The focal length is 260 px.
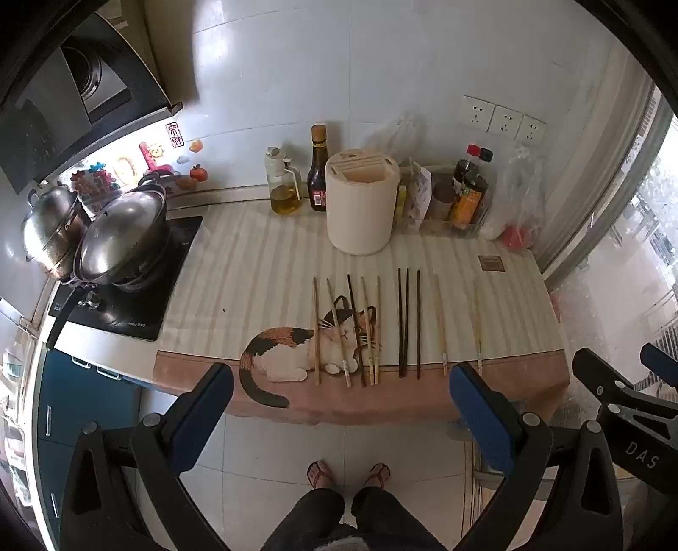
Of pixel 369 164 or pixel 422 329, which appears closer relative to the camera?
pixel 369 164

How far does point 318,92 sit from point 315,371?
0.543 metres

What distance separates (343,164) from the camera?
16.40 inches

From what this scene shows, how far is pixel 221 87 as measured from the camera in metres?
0.374

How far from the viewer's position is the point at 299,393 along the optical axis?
0.410m

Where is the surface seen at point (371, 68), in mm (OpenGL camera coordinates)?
(57, 415, -359)

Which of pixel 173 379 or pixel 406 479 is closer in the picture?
pixel 173 379

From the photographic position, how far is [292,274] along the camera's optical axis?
1.711 feet

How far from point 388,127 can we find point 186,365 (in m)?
0.648

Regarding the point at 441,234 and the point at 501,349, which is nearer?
the point at 501,349

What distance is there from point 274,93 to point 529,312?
2.504ft

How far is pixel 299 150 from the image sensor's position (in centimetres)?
53.3

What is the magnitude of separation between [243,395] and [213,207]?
20.14 inches

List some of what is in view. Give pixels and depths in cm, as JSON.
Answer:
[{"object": "cream round utensil holder", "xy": [362, 204], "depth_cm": 41.2}]

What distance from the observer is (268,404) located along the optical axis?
398mm

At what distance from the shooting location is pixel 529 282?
1.791 feet

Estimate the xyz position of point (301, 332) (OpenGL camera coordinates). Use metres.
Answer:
(-0.076, -0.090, -0.464)

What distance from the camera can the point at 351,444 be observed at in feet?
3.413
